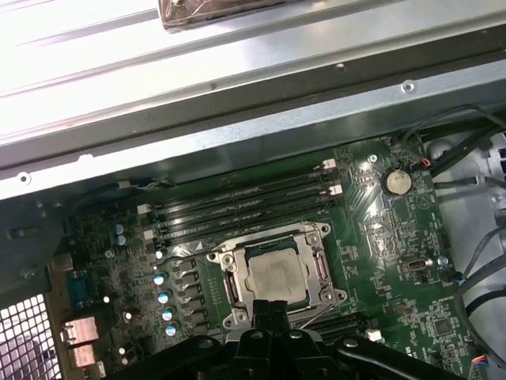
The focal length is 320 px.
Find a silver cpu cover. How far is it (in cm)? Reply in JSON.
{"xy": [274, 264], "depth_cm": 24.6}
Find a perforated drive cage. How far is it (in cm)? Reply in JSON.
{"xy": [27, 343], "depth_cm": 19.5}
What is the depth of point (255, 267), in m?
0.246
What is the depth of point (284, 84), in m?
0.108
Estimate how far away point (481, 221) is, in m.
0.268
